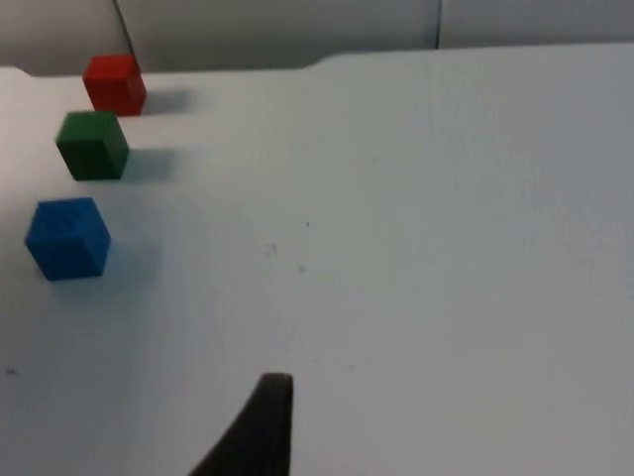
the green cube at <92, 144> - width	7.1 centimeters.
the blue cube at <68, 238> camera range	51.2 centimeters.
